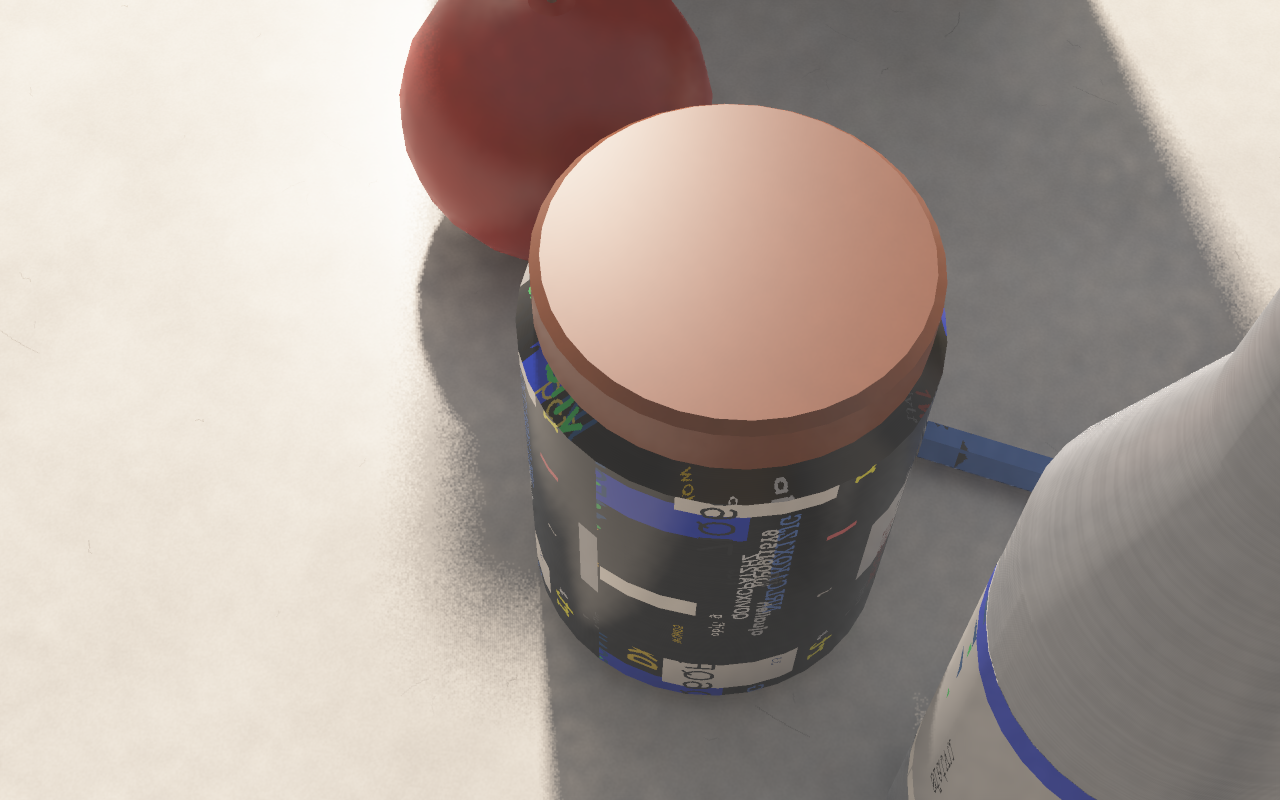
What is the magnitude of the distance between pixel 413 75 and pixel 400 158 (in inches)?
2.44

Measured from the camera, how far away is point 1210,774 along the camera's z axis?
0.200 m

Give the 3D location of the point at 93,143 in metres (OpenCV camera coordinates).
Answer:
(-0.158, -0.074, 0.439)

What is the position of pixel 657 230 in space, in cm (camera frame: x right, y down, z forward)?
(0.3, -3.1, 27.6)

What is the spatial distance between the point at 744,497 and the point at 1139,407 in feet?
0.263

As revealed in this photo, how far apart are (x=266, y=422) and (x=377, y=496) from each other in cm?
3.7

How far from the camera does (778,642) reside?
325 millimetres

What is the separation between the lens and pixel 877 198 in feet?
0.922

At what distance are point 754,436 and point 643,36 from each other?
14.8 cm

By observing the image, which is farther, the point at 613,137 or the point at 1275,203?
the point at 1275,203

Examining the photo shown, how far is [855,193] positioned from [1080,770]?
114 mm

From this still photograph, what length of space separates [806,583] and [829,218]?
74 mm

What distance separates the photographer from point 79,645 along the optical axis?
0.355m

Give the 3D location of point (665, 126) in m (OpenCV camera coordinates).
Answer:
(0.005, -0.052, 0.290)

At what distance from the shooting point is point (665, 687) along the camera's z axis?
0.344 m

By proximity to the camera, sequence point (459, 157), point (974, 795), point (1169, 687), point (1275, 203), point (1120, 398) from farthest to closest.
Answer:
point (1275, 203)
point (1120, 398)
point (459, 157)
point (974, 795)
point (1169, 687)

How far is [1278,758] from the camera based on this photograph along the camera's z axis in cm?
19.6

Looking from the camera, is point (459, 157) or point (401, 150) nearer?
point (459, 157)

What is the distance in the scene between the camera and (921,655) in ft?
1.171

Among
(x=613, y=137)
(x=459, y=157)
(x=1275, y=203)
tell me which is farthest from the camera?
(x=1275, y=203)

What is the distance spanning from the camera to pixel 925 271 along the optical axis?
27.2cm

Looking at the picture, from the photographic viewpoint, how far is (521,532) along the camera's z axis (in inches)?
14.68
